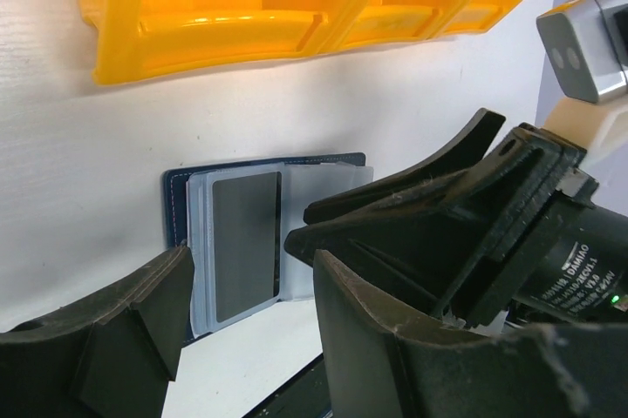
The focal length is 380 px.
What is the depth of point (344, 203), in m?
0.227
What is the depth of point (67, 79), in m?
0.156
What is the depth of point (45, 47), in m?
0.149
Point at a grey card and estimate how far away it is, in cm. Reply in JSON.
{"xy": [246, 196], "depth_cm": 22.3}
